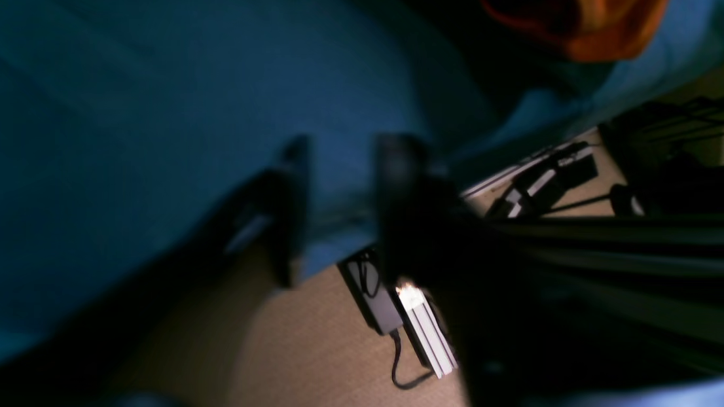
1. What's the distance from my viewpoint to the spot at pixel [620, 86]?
0.220 meters.
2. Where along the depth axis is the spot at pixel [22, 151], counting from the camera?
0.158 meters.
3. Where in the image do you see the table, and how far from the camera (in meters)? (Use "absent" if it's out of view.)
[93, 88], 0.165 meters
